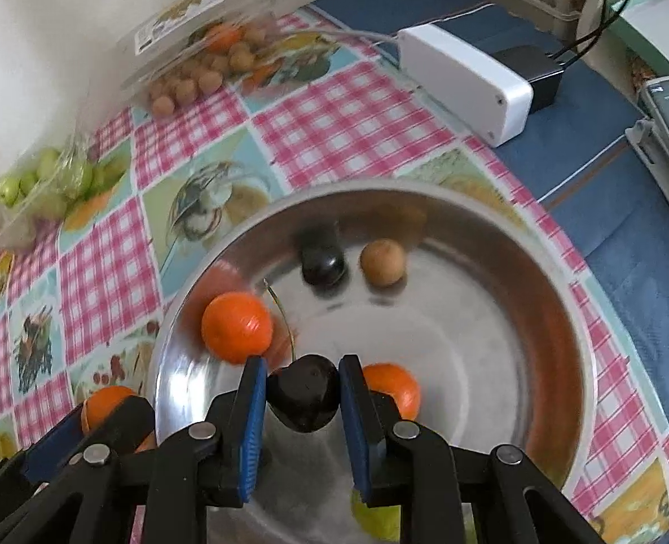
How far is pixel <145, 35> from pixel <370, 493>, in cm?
About 40.9 centimetres apart.
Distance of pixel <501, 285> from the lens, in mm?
Close to 169 millimetres.
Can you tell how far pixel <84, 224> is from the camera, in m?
I'd say 0.281 metres.
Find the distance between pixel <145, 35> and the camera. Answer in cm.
Depth: 25.9 centimetres.
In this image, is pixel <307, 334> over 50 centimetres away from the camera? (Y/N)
N
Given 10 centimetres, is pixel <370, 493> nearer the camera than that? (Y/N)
Y
